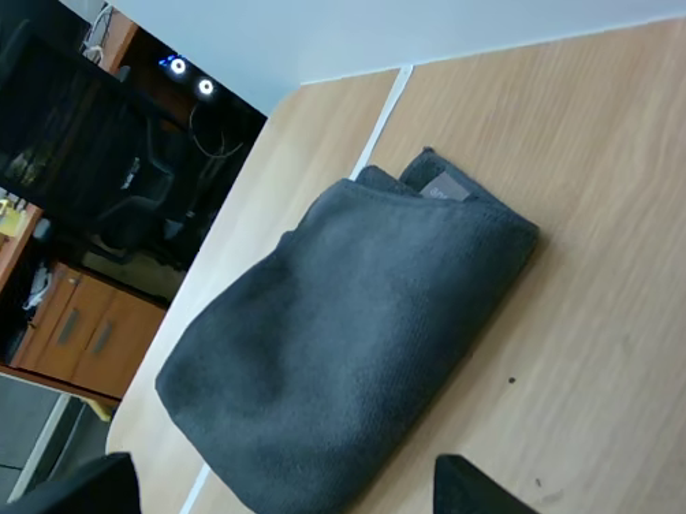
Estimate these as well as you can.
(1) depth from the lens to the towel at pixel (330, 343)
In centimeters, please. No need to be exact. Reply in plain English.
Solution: The towel at pixel (330, 343) appears at a camera distance of 31 cm.
